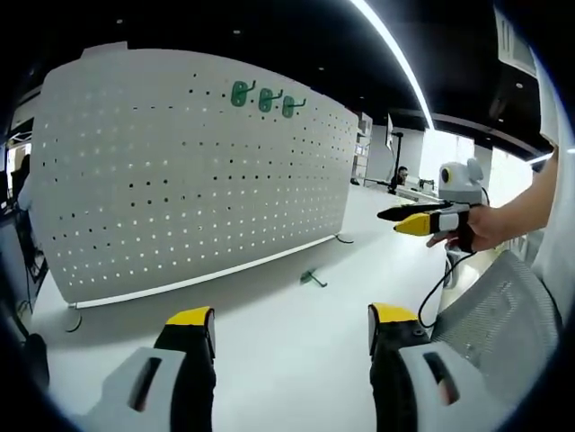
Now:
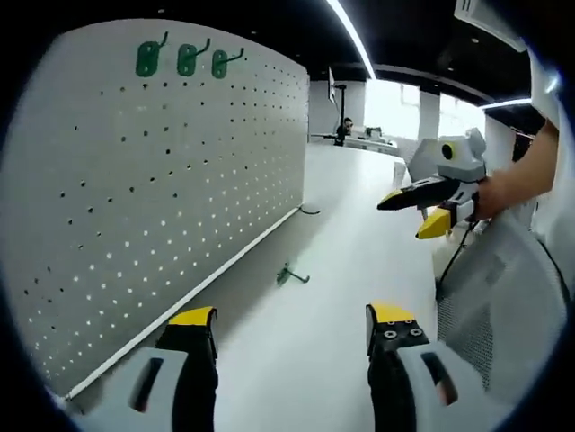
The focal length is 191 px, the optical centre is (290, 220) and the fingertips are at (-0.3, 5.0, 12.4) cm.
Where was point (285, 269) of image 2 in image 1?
[309, 272]
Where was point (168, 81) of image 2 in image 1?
[252, 114]
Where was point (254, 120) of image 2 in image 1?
[309, 154]
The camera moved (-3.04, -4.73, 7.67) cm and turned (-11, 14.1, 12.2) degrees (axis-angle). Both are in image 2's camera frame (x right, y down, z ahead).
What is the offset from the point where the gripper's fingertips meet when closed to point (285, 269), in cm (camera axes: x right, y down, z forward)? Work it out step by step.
Same point in image 1: (309, 272)
Lens distortion: small
Without the rotation = (309, 272) rotated by (11, -14.1, -12.2) degrees = (269, 234)
Shift in y = 234 - 269 = -35 px
Pixels from centre = 234 - 220 = 14 px
Depth = (focal length · move down - pixels from centre · move ahead) / shift = (191 · (-4.73) - 14 · 7.67) / (-35) = (-903.43 - 107.38) / (-35) = -1010.81 / (-35) = 28.9 cm
Right of the camera ≈ -0.8 cm
Down from the camera ≈ 7.6 cm
From the fingertips = (right, down, depth) - fingertips = (-0.8, 7.6, 28.9) - (-0.3, 5.0, 12.4) = (-0.5, 2.6, 16.5) cm
Between the fingers? no
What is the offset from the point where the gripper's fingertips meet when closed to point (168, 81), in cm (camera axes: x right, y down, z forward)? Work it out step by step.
Same point in image 1: (252, 114)
Lens distortion: too large to triangulate
Depth ≈ 13.0 cm
Right of the camera ≈ -12.9 cm
Down from the camera ≈ -14.7 cm
From the fingertips = (right, down, depth) - fingertips = (-12.9, -14.7, 13.0) - (-0.3, 5.0, 12.4) = (-12.6, -19.7, 0.6) cm
Between the fingers? no
